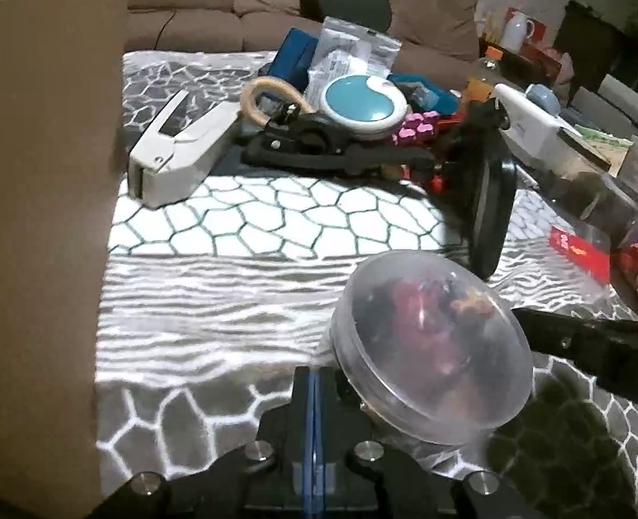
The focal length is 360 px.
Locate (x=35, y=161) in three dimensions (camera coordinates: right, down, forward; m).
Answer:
(-0.088, -0.033, 0.085)

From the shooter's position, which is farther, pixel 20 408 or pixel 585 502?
pixel 585 502

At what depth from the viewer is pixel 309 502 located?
0.209ft

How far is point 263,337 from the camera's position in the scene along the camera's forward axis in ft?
0.574

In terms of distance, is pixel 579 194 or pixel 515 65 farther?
pixel 515 65

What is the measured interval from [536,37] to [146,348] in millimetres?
2709

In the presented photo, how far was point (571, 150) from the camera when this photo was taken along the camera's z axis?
389mm

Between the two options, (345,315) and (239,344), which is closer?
(345,315)

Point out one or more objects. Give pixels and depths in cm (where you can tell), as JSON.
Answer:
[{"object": "teal-and-white round case", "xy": [362, 104], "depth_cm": 29.8}, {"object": "clear round plastic tub", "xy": [433, 343]}]

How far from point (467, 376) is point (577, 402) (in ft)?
0.507

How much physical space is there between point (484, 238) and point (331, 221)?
109 millimetres

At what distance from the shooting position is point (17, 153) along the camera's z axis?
7.2cm

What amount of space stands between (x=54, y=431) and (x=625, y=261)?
55.4 cm

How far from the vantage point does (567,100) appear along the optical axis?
6.304ft

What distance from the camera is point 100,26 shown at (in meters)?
0.130

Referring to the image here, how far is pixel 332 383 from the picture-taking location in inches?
4.26

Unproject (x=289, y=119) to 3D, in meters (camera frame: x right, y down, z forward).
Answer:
(-0.024, -0.116, 0.286)

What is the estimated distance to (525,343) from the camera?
0.414ft
